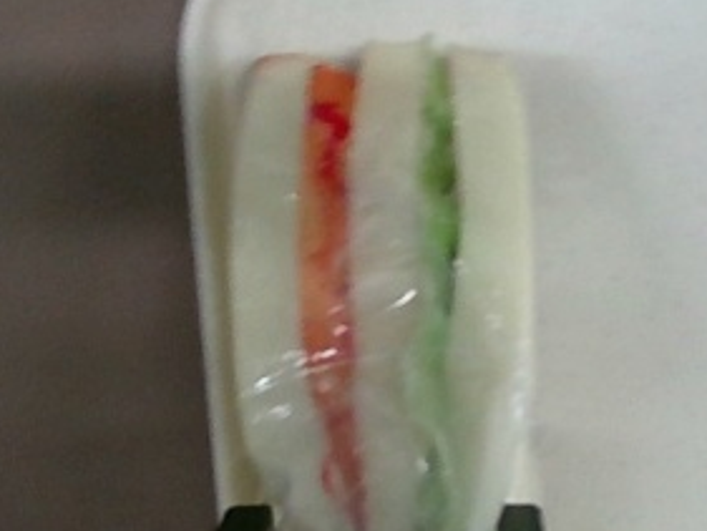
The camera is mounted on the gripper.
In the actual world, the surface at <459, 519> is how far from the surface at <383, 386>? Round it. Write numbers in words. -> Two centimetres.
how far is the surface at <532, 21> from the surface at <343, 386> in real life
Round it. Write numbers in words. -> Nine centimetres.
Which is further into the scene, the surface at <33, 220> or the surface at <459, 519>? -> The surface at <33, 220>.
